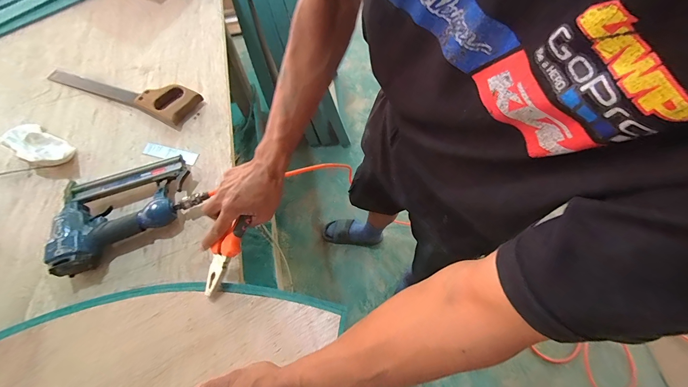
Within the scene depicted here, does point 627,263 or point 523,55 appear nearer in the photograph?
point 627,263

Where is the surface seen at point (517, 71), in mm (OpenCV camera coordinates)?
(115, -81, 195)

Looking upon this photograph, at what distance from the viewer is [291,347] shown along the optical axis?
411 millimetres

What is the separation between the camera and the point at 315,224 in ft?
4.481

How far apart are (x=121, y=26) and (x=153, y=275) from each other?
0.680m

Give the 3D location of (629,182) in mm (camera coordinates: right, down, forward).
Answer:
(149, -5, 152)

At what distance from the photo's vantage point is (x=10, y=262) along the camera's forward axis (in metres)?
0.515

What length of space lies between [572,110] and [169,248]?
58.7 cm

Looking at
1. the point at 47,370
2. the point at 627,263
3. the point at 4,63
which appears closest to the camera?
the point at 627,263

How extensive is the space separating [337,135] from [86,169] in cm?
110.5

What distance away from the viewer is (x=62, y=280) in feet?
1.605

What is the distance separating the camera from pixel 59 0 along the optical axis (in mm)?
791

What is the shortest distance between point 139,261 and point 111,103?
39.2 cm

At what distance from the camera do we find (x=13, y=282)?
0.498 metres

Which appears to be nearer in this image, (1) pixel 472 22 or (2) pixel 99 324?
(1) pixel 472 22

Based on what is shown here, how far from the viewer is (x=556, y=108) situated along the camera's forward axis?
176 mm

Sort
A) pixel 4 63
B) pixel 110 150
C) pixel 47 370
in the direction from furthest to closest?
pixel 4 63 → pixel 110 150 → pixel 47 370

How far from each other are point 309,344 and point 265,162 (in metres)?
0.267

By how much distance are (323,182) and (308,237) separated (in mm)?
277

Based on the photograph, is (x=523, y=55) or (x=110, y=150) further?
(x=110, y=150)

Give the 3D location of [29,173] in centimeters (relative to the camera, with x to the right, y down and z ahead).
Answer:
(-63.6, -4.1, 59.1)

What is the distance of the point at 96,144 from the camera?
24.19 inches

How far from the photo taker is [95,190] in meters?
0.528
